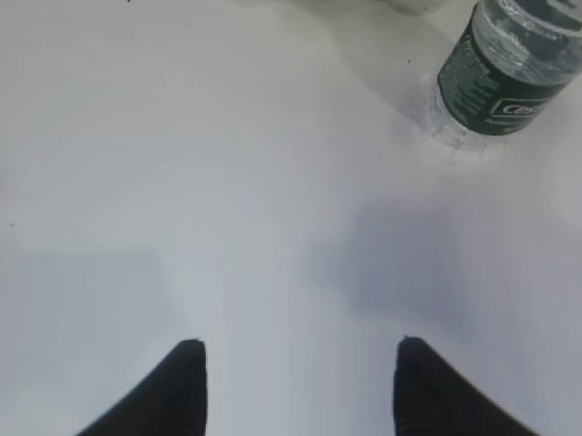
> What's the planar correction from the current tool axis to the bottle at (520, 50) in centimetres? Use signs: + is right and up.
+10.0, +6.7
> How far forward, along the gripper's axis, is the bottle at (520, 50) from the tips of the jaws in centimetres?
15.1
